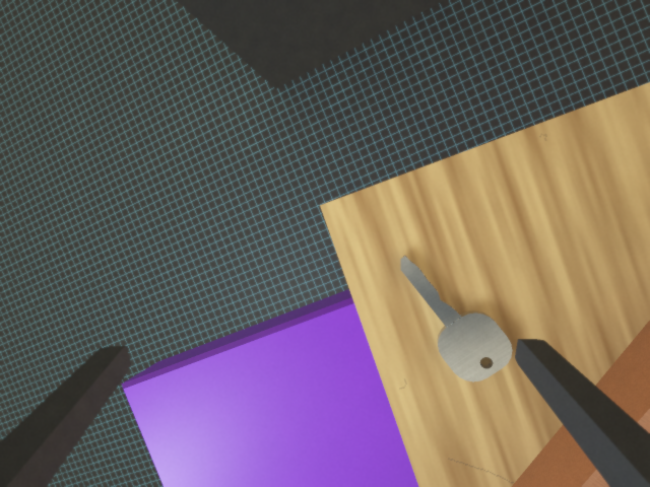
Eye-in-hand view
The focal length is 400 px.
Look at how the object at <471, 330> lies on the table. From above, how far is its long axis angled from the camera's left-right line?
51 deg
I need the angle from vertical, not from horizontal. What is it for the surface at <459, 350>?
90 deg
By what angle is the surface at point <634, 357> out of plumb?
0 deg
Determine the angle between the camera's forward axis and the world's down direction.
13 deg
